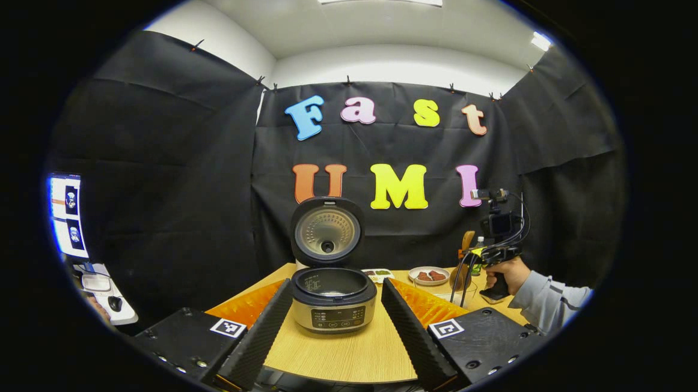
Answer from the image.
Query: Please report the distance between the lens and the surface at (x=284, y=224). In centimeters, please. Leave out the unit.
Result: 103.9
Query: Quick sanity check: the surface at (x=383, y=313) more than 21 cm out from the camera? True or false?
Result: True.
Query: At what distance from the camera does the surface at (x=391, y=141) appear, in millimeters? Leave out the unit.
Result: 1092
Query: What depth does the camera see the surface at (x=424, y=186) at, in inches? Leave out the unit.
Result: 41.6
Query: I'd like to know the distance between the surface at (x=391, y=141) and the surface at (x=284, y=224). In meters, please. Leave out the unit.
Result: 0.839
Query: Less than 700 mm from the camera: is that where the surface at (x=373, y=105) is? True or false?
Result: False.
